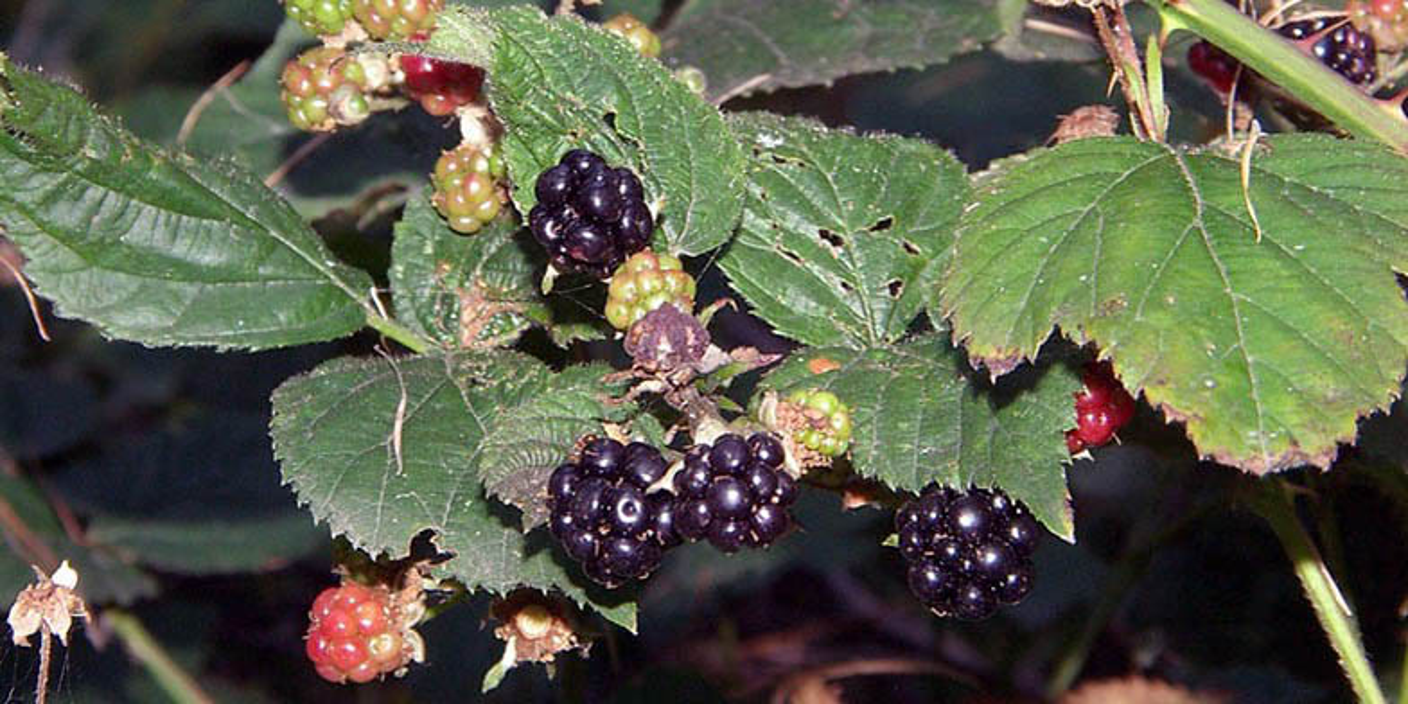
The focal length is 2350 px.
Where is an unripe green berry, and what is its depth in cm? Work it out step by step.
Position in the image: (469, 187)
Edges: (466, 234), (471, 144)
Size in the image = √((471 - 466)² + (234 - 144)²) = 90 px
Physical size ≈ 1.3 cm
Distance = focal length · physical size / size in the image = 2350 · 1.3 / 90 = 33.9 cm
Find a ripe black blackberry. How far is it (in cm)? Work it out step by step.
Position in the image: (613, 510)
Edges: (600, 439), (624, 582)
Size in the image = √((624 - 600)² + (582 - 439)²) = 145 px
Physical size ≈ 1.8 cm
Distance = focal length · physical size / size in the image = 2350 · 1.8 / 145 = 29.2 cm
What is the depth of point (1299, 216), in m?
0.298
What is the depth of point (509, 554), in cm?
31.0
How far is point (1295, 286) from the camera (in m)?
0.289
